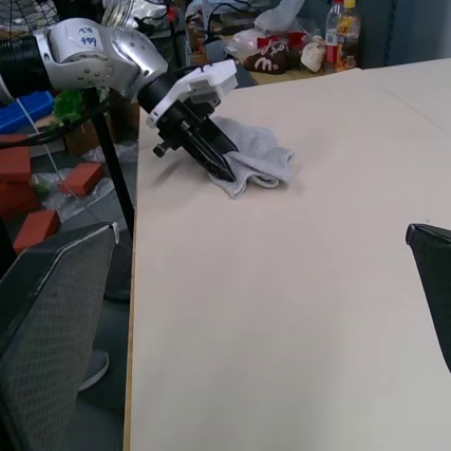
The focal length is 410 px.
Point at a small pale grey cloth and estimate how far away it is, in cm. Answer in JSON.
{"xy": [262, 163], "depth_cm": 44.0}
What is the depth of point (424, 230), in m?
0.095
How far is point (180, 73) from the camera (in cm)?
44.4
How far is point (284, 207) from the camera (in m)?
0.406
